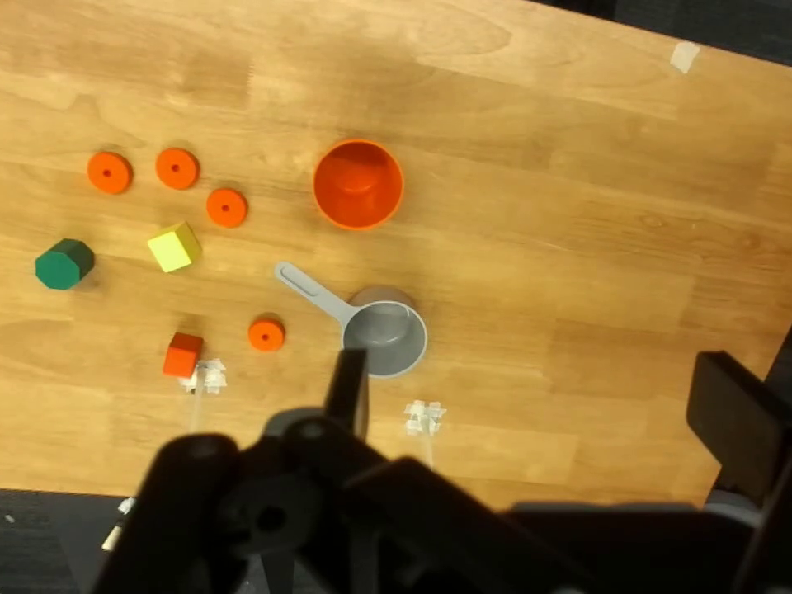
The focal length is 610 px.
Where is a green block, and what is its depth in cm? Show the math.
Pixel: (66, 262)
Edges: (44, 284), (84, 243)
Apparent size = sqrt((84 - 44)^2 + (284 - 243)^2) = 57 px
Physical size ≈ 5.1 cm
Distance from the camera = focal length * physical size / apparent size = 610 * 5.1 / 57 = 54.6 cm
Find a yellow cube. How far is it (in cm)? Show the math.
Pixel: (176, 246)
Edges: (155, 257), (195, 237)
Apparent size = sqrt((195 - 155)^2 + (257 - 237)^2) = 45 px
Physical size ≈ 4.0 cm
Distance from the camera = focal length * physical size / apparent size = 610 * 4.0 / 45 = 54.2 cm
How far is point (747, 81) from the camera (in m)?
0.603
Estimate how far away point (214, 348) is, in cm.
64.2
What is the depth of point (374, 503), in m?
0.089
